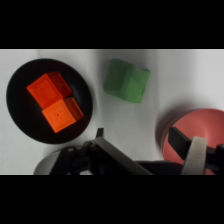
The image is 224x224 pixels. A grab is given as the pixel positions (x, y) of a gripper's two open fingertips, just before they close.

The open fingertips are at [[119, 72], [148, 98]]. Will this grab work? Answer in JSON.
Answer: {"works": false, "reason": "finger_hits_object"}

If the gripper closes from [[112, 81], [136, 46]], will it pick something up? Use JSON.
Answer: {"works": false, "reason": "finger_hits_object"}

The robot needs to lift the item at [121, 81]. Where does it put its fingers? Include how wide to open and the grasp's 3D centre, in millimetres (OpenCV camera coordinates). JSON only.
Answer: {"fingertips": [[118, 100], [139, 66]], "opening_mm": 90, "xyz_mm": [38, -69, 278]}

